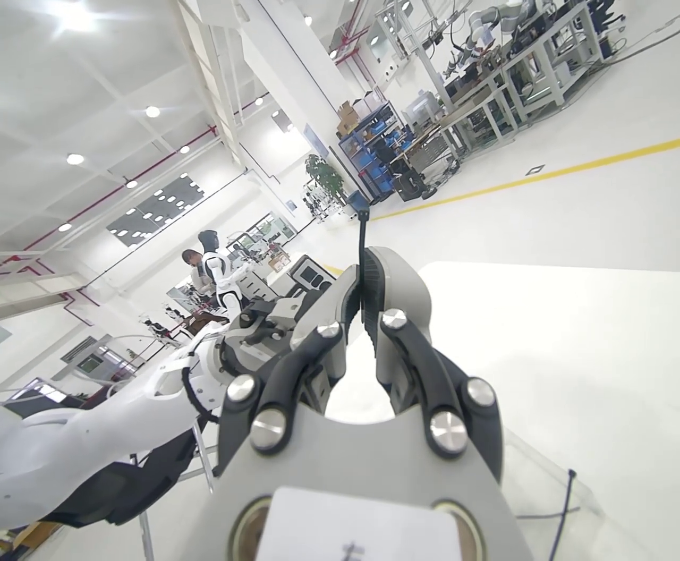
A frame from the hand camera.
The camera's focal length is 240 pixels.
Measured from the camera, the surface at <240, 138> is 6.13 m away.
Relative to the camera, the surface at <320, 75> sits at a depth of 4.26 m.
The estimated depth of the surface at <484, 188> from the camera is 2.52 m.
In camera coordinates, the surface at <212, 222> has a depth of 6.07 m.
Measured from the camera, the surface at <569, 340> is 0.32 m away.
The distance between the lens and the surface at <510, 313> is 0.41 m.
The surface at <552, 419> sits 0.27 m from the camera.
